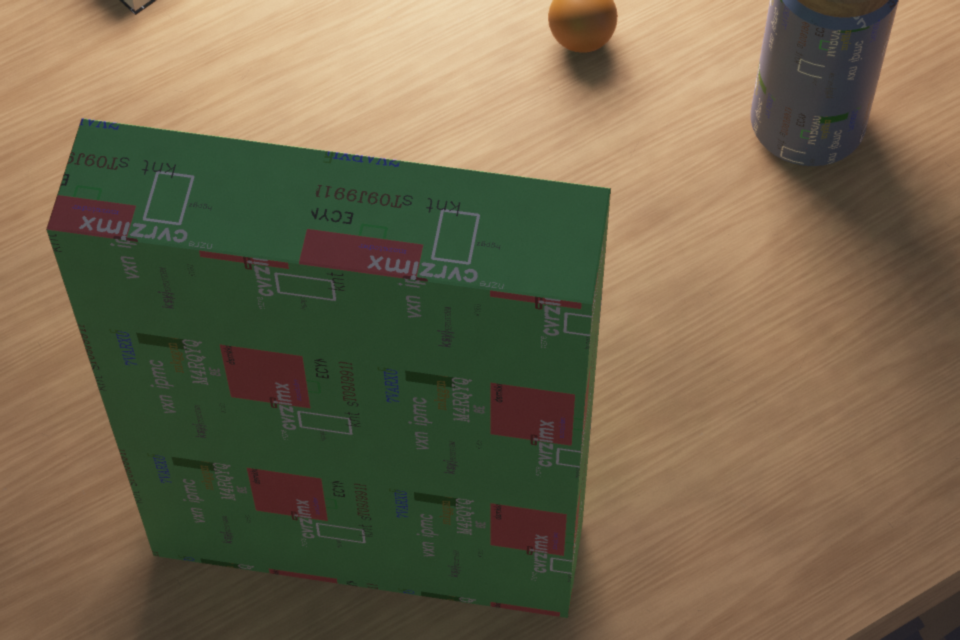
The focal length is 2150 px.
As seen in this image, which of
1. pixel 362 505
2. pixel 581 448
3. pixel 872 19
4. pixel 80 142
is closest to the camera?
pixel 80 142

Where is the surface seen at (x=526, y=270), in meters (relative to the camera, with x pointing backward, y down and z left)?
(-0.806, -0.019, -0.017)

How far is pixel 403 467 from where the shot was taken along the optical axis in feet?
3.096

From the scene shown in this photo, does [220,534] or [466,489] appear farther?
[220,534]

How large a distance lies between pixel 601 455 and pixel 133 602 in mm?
248

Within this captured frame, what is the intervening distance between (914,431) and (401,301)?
0.392m

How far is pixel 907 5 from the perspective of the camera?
125.3 cm

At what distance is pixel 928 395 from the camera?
3.681ft

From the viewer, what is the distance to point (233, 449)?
0.956 m

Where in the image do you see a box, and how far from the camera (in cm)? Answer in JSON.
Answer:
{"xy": [341, 358], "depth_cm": 86.7}

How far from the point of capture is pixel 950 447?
1.106 meters

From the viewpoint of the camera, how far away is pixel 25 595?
106.7 cm

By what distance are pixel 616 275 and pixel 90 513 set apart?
30.6 centimetres

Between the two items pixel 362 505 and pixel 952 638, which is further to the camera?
pixel 952 638

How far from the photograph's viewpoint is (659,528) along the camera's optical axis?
3.556 ft

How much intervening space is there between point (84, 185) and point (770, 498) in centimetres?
42.5

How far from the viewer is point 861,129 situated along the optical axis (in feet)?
3.870

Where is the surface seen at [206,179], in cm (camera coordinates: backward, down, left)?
(-82.8, -5.4, 10.6)
